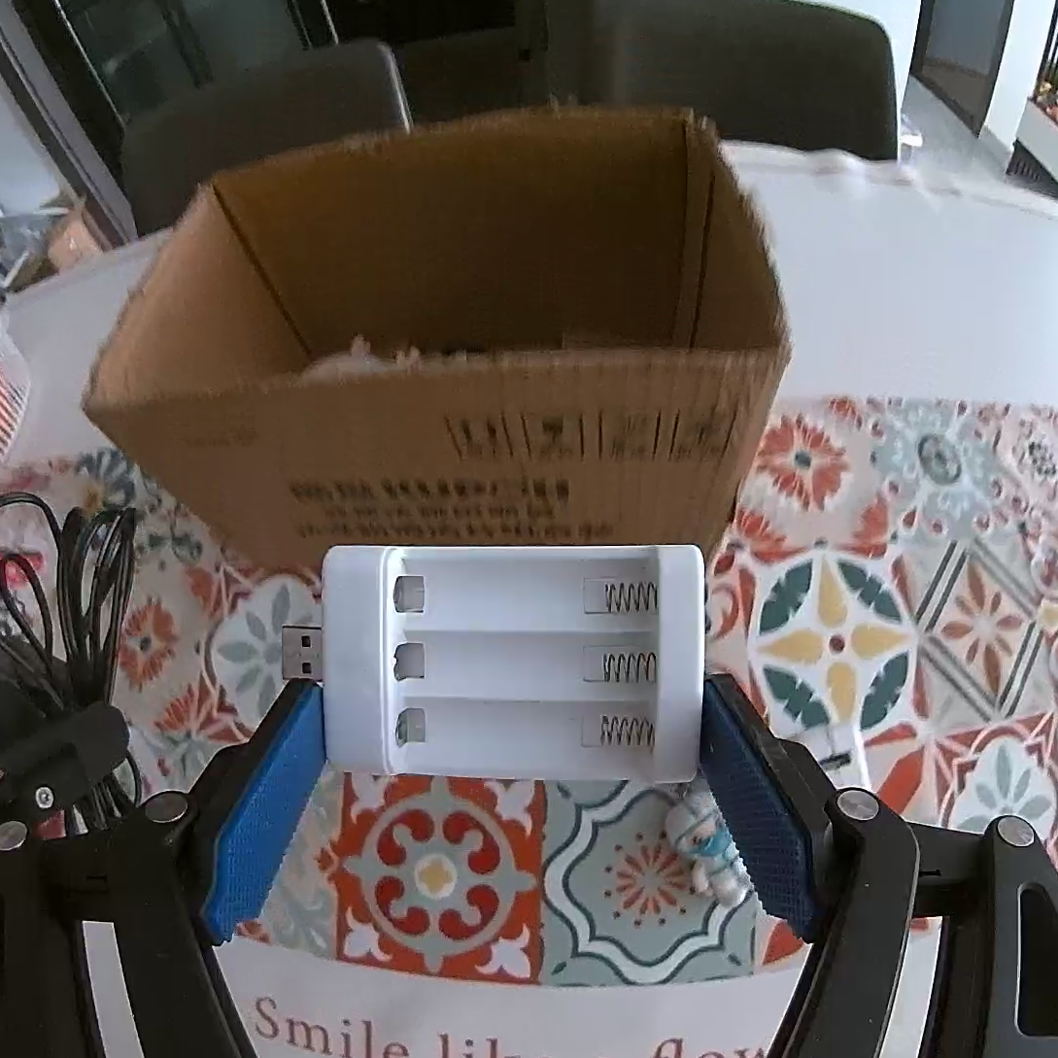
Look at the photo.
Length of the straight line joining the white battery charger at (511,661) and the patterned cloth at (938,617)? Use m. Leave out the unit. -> 0.249
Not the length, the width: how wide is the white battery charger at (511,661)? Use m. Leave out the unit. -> 0.046
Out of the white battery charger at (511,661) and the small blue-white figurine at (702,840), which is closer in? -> white battery charger
